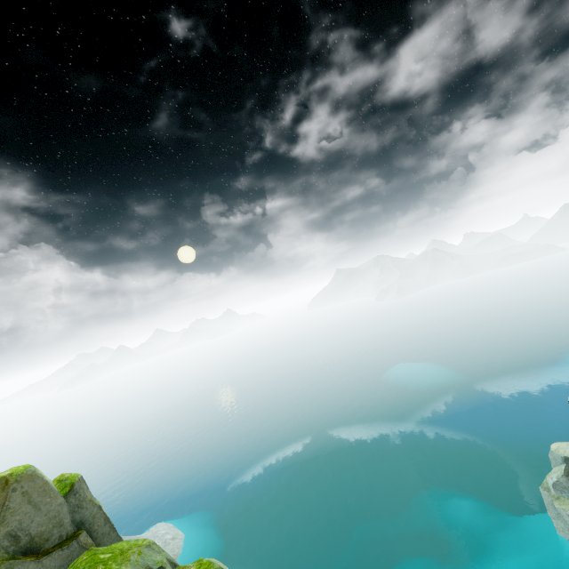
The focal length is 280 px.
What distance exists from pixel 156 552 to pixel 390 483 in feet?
214

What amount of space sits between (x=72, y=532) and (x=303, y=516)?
66.2 m

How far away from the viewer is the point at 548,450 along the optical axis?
53.0 meters

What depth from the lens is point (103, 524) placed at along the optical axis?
1113cm

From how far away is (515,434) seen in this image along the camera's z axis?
60344 mm

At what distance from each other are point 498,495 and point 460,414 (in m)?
29.8

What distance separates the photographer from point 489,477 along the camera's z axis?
51.6m

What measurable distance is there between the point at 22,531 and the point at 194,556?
52.3m

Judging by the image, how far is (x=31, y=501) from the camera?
30.7 ft

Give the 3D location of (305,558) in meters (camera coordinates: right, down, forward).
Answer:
(3.77, 49.44, 51.28)

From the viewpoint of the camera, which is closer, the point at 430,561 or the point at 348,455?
the point at 430,561

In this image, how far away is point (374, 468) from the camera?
6394cm

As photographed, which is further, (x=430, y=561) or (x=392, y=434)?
(x=392, y=434)

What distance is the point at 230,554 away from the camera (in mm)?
48969

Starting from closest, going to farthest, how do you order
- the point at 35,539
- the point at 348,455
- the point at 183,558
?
the point at 35,539 < the point at 183,558 < the point at 348,455

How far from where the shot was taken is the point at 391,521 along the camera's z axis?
44594 millimetres

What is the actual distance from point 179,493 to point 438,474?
64533 mm

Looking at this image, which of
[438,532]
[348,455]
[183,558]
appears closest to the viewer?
[438,532]

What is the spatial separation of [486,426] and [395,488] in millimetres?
27621

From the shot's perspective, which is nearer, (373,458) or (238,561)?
(238,561)

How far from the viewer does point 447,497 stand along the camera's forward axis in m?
45.0

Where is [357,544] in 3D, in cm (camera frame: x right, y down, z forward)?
(1097, 3890, 4256)

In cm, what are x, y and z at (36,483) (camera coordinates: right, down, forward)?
(-845, 678, 971)
